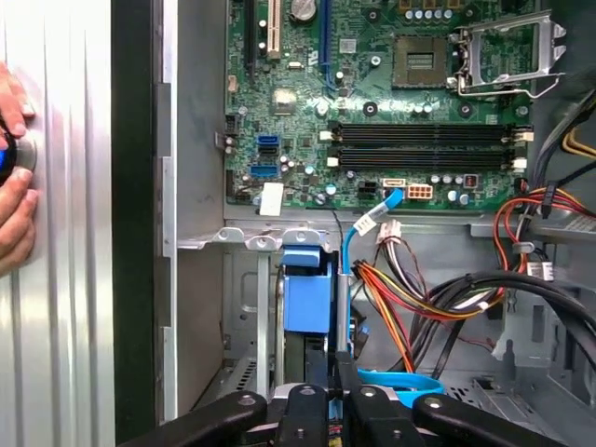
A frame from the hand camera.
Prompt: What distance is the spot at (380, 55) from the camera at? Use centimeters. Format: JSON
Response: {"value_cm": 29.8}

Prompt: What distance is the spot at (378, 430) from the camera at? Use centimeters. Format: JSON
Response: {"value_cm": 8.8}

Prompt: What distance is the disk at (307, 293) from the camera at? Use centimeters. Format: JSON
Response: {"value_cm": 17.2}

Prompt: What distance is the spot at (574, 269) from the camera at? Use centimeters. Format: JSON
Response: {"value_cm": 23.6}

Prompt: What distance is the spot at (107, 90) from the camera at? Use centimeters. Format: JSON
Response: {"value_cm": 34.1}

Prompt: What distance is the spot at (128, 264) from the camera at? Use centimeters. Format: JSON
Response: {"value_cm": 16.2}

